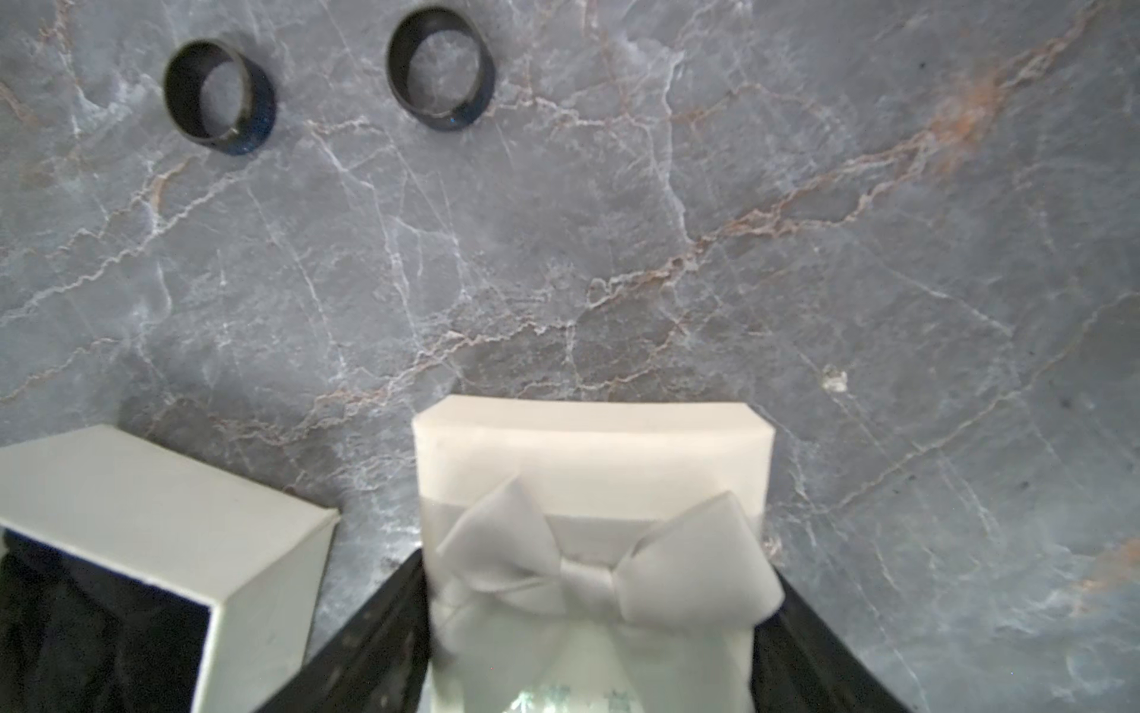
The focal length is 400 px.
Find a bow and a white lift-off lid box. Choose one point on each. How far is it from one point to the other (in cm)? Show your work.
Bow: at (690, 585), depth ~ 7.6 cm
White lift-off lid box: at (136, 508), depth ~ 9.1 cm
Difference across the image ~ 12.1 cm
Depth difference = 9.1 - 7.6 = 1.5 cm
Distance = sqrt(difference across the image**2 + depth difference**2) = sqrt(12.1**2 + 1.5**2) = 12.2 cm
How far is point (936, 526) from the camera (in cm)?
9.4
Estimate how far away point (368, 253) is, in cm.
10.3
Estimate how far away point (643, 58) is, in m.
0.092
